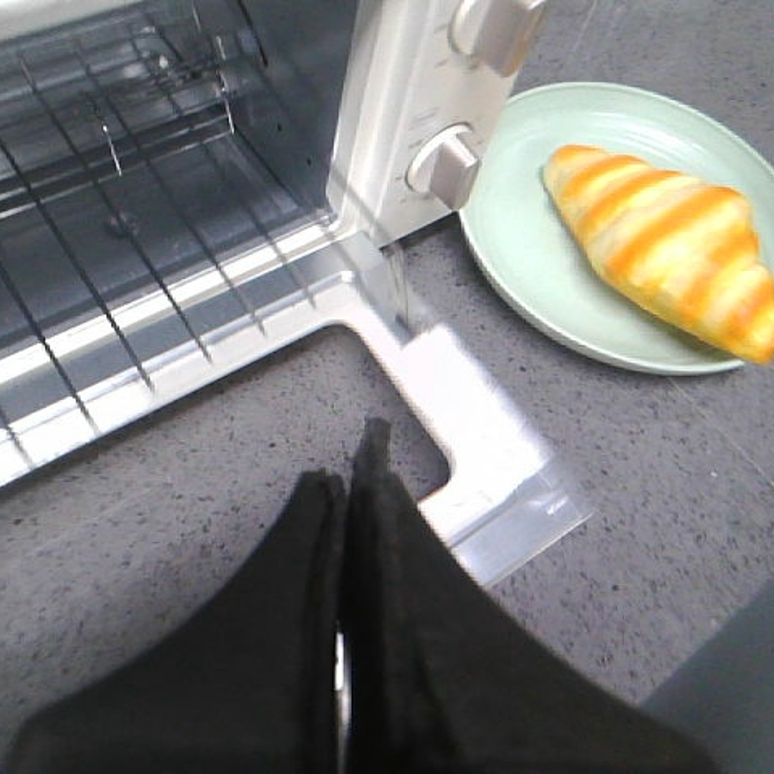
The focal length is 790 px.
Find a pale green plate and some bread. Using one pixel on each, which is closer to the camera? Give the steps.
Pale green plate: at (529, 258), depth ~ 42.1 cm
Bread: at (669, 237), depth ~ 37.2 cm
Depths: 37.2 < 42.1
Answer: bread
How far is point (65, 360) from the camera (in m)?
0.313
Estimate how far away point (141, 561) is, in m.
0.318
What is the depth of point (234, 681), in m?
0.064
